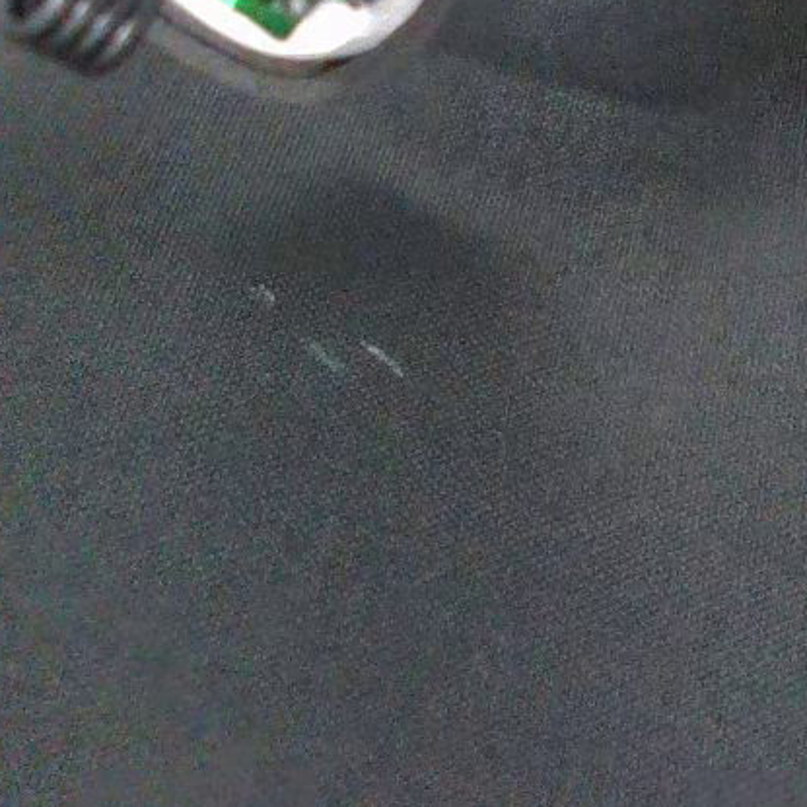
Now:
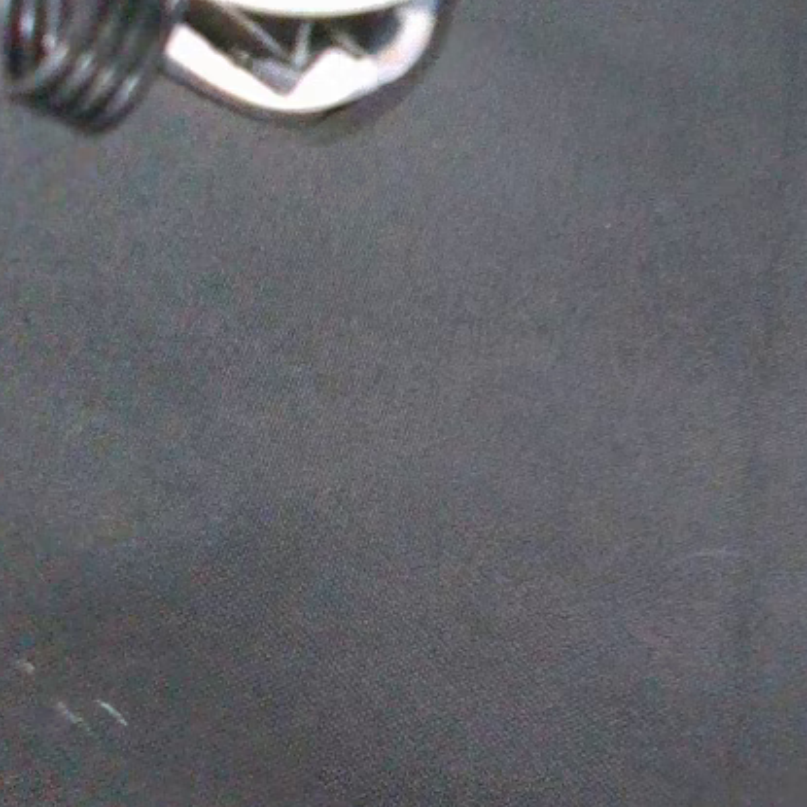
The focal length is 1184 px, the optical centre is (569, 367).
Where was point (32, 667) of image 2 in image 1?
[272, 297]
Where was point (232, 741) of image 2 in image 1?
[539, 407]
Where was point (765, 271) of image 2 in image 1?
out of view
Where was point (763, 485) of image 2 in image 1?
out of view
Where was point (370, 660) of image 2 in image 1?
[709, 315]
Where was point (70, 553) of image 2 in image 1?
[308, 161]
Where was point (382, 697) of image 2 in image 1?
[729, 362]
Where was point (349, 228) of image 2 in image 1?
out of view
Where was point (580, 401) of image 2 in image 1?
out of view
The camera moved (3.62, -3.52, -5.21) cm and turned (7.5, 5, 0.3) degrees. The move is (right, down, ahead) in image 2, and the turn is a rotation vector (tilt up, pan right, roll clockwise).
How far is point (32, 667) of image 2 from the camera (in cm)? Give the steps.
Same point in image 1: (272, 297)
Lens distortion: small
With the camera's turn undone = (272, 297) rotated by (-7.5, -5, -0.3) degrees = (159, 454)
Parallax in y = 454 − 667 = -213 px
Pixels from centre = 454 − 367 = 87 px
Depth = (focal length × move down − pixels from centre × move ahead) / parallax = (1184 × (-3.52) − 87 × (-5.21)) / (-213) = (-4167.68 − (-453.27)) / (-213) = -3714.41 / (-213) = 17.4 cm
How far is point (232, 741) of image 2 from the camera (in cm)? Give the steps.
Same point in image 1: (539, 407)
Lens distortion: small
With the camera's turn undone = (539, 407) rotated by (-7.5, -5, -0.3) degrees = (435, 565)
Parallax in x = 435 − 232 = 203 px
Pixels from centre = 435 − 569 = -134 px
Depth = (focal length × move right − pixels from centre × move ahead) / parallax = (1184 × 3.62 − (-134) × (-5.21)) / 203 = (4286.08 − 698.14) / 203 = 3587.94 / 203 = 17.7 cm
